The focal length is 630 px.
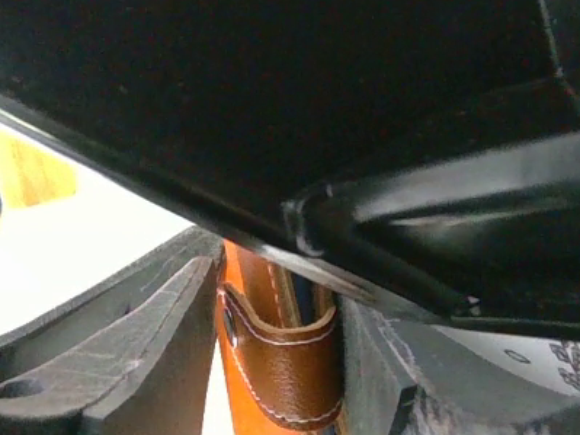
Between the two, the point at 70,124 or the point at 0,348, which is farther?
the point at 0,348

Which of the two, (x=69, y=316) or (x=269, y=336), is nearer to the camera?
(x=269, y=336)

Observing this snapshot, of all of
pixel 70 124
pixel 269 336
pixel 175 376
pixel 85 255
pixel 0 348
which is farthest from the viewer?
pixel 85 255

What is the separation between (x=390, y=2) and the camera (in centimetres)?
7.4

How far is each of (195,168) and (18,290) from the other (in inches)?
25.71

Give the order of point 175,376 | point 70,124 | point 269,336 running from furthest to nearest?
point 269,336 > point 175,376 > point 70,124

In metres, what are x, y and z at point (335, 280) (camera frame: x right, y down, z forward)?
(0.005, 0.007, 0.075)

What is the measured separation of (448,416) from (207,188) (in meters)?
0.032

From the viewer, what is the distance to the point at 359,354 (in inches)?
4.38

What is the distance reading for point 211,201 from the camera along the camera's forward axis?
0.066 m

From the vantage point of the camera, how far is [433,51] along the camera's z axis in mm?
76

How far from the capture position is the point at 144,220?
31.4 cm

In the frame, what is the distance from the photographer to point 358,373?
0.368 ft

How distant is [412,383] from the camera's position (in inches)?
2.98

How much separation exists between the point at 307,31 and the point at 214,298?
0.285 ft

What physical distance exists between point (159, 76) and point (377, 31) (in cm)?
2.7

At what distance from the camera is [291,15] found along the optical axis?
2.69 inches

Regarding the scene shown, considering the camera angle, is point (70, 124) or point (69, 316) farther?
point (69, 316)

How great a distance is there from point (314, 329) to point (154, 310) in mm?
41

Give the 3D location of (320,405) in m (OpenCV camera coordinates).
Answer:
(0.007, 0.041, 0.141)

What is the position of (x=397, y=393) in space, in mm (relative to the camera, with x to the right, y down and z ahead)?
(13, 21, 75)

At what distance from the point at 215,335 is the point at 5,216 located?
0.303 meters

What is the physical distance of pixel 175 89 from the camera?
0.063 meters
